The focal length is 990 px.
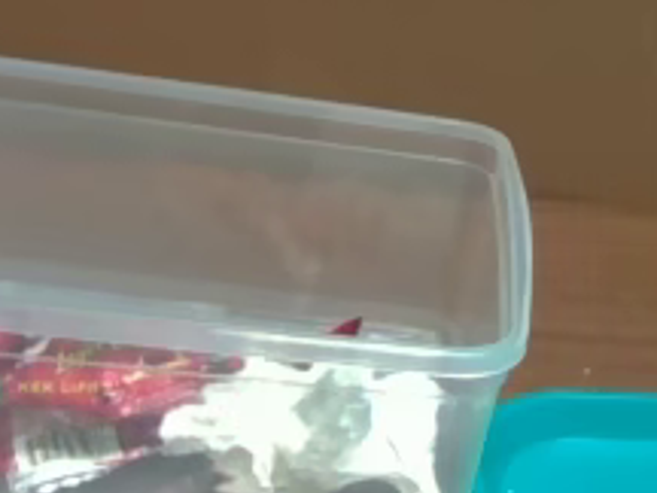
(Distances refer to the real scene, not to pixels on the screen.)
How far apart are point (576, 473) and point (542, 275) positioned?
16.8cm

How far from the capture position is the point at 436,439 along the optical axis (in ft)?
0.907

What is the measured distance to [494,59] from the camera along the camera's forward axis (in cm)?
58.0

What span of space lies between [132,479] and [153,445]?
16mm

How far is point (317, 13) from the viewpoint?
579mm

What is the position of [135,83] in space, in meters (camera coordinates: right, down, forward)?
(-0.073, -0.063, 0.421)

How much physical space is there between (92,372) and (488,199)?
166mm

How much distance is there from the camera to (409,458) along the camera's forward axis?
0.921 ft

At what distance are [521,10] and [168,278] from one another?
0.257 metres

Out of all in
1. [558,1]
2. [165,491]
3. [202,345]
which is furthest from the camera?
[558,1]

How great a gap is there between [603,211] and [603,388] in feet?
0.666

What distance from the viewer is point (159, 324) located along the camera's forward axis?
25.9cm

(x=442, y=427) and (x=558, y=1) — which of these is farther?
(x=558, y=1)

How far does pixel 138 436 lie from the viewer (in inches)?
11.15

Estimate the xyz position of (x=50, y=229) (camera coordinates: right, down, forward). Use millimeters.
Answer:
(-113, -6, 449)

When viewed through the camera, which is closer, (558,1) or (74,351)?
(74,351)

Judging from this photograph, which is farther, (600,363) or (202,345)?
(600,363)

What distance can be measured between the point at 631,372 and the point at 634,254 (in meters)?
0.129

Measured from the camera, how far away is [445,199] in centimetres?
41.4

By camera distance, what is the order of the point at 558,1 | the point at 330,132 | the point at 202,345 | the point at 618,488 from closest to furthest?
the point at 202,345 → the point at 618,488 → the point at 330,132 → the point at 558,1

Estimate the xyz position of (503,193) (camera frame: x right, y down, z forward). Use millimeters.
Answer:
(63, -19, 351)

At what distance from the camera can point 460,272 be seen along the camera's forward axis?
411mm

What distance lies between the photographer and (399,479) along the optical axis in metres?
0.285
